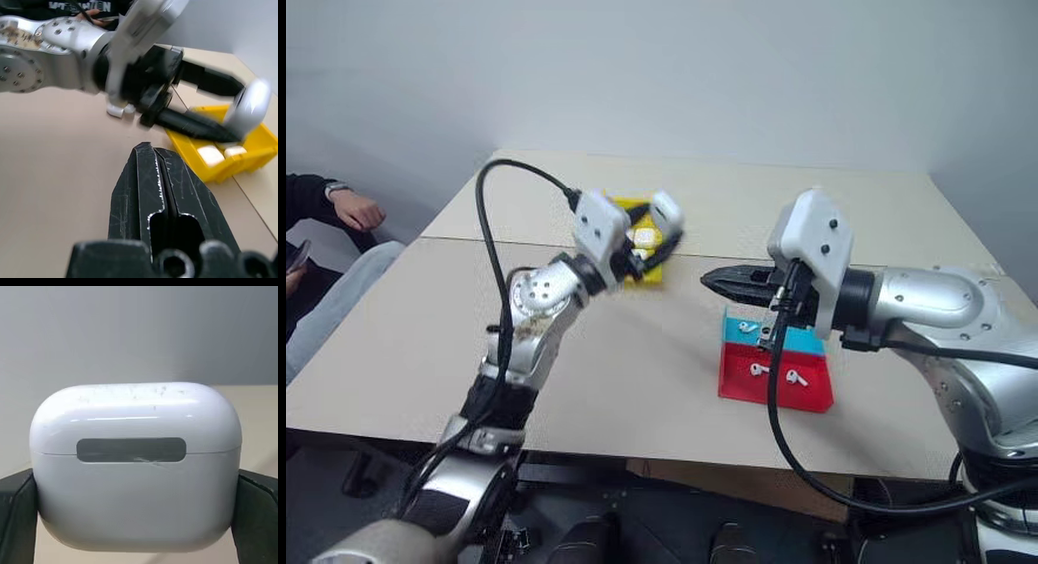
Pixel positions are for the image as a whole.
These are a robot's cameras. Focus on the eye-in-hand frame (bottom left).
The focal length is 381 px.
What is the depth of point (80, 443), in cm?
8.6
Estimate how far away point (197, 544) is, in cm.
9.0
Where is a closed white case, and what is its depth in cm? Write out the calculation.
Location: (135, 465)
Endpoints: (33, 467), (239, 467)
Apparent size = 239 - 33 = 206 px
True size ~ 4.8 cm
Depth = focal length * true size / apparent size = 381 * 4.8 / 206 = 8.9 cm
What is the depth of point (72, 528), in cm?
9.0
